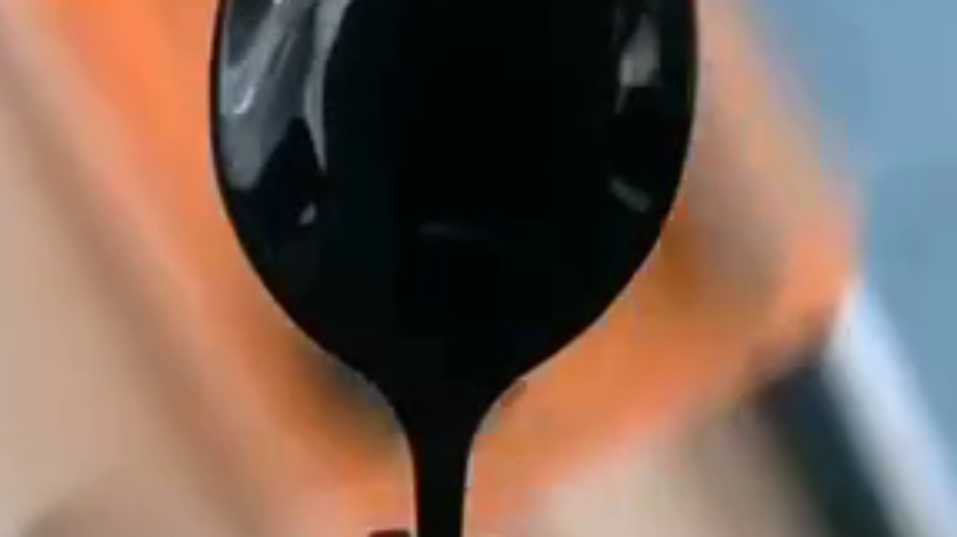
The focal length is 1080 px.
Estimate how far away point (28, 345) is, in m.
0.255
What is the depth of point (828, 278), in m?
0.226
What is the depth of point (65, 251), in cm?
25.8
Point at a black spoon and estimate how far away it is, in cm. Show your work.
Pixel: (458, 111)
Opposite edges: (228, 215), (665, 215)
Apparent size = 665 − 228 = 437 px
Actual size ≈ 3.9 cm
Distance = focal length × actual size ÷ apparent size = 1080 × 3.9 ÷ 437 = 9.6 cm
